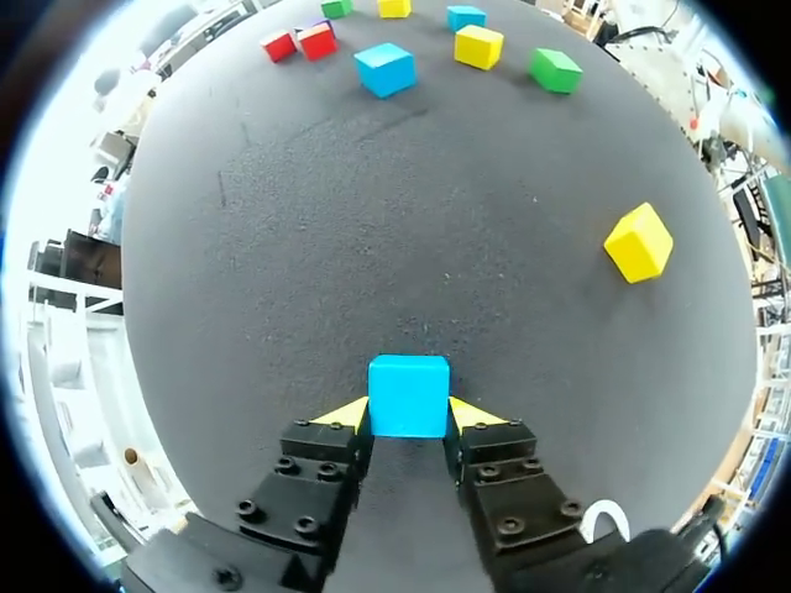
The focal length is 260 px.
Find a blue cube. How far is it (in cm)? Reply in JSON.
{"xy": [408, 386], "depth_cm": 9.6}
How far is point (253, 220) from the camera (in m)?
0.138
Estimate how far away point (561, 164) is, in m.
0.127
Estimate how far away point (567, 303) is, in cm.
11.8
